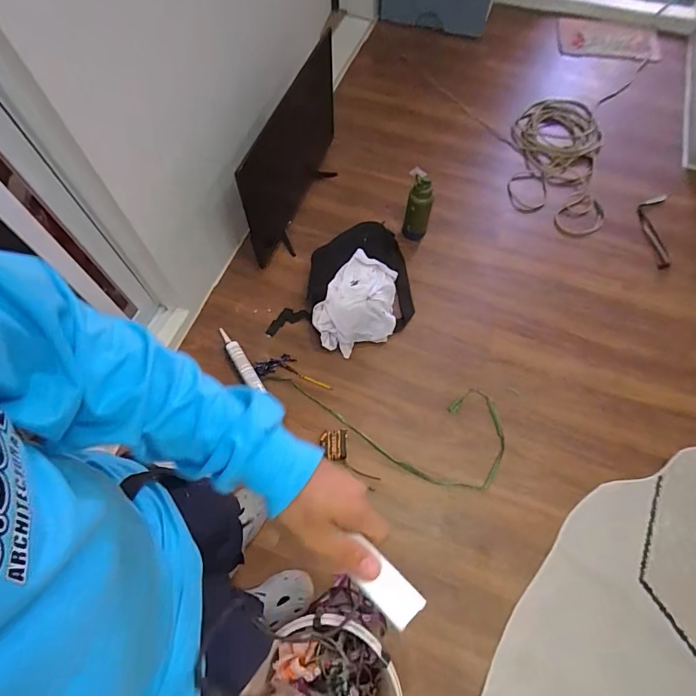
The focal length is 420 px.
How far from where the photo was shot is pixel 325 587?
1143 mm

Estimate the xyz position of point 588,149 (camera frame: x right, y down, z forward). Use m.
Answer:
(1.154, -0.952, 2.035)

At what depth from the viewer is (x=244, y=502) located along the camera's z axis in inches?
46.99

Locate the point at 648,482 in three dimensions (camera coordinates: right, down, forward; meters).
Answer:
(0.903, 0.405, 1.278)

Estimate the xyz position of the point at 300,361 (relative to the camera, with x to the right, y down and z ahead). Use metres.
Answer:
(-0.164, 0.048, 1.452)

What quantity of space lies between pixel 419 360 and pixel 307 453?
111.5cm

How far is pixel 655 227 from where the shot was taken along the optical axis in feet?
5.814

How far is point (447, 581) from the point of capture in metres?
1.183

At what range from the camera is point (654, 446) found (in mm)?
1386

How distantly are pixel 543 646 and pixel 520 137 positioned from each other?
2082mm

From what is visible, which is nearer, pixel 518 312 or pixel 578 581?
pixel 578 581

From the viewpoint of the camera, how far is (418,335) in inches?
59.40

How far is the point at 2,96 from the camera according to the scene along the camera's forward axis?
2.576 ft

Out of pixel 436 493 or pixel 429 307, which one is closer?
pixel 436 493

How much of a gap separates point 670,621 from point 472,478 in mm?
607

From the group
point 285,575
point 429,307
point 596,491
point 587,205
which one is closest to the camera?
point 285,575

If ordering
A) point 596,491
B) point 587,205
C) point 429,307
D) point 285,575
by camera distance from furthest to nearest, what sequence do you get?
point 587,205 → point 429,307 → point 596,491 → point 285,575

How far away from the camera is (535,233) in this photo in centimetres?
178.5

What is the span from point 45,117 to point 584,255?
177.5 cm

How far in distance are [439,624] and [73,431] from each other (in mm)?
1160

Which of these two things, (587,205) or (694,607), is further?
(587,205)

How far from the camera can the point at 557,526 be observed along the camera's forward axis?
3.971ft

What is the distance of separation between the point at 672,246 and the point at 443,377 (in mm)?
1131
